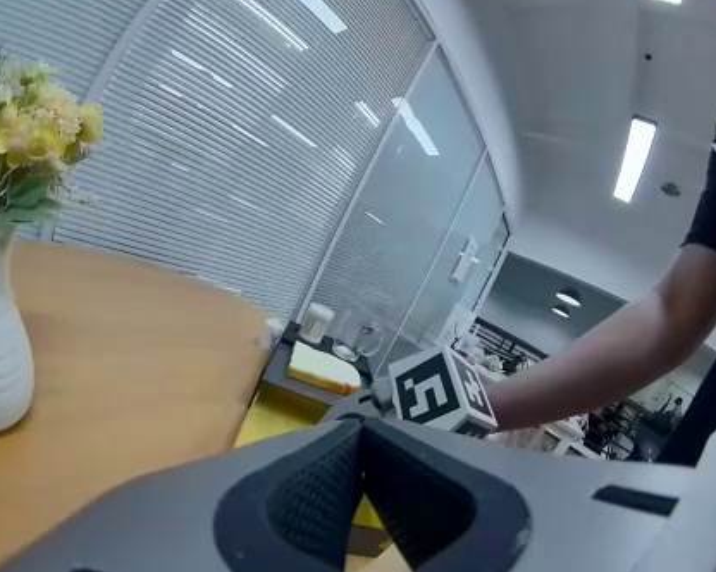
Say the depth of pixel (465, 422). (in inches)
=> ~6.7 in.
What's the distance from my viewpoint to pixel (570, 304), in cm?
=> ~364.7 cm.
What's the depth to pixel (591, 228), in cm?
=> ~289.3 cm.
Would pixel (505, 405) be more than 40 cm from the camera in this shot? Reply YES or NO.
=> NO.
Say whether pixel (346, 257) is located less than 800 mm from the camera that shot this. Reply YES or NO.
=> NO.
